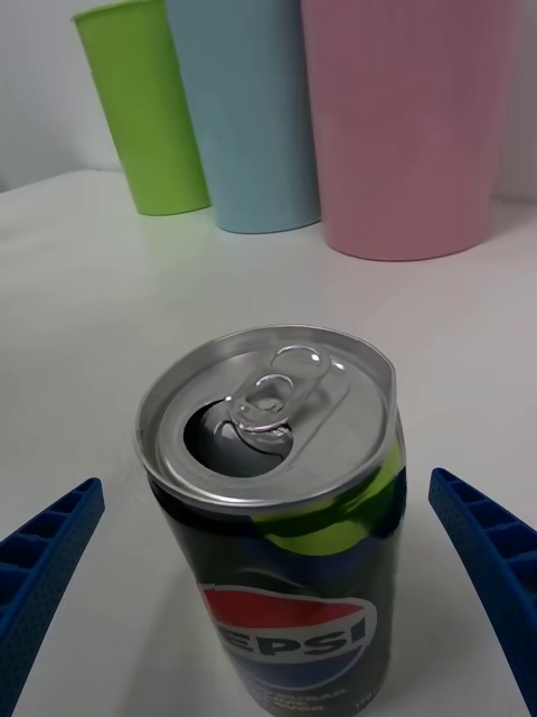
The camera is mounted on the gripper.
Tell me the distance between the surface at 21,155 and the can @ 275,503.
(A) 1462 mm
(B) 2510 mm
(A) 1462 mm

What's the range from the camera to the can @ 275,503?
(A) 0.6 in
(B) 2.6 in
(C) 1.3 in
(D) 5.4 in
(B) 2.6 in

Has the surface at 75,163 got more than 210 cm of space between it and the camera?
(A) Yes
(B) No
(B) No

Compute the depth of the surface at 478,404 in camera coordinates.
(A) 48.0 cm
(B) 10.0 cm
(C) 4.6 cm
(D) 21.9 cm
(D) 21.9 cm

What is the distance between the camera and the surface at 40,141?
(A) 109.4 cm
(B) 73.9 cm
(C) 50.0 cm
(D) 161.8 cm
(A) 109.4 cm

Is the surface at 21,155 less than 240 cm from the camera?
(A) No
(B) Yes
(B) Yes

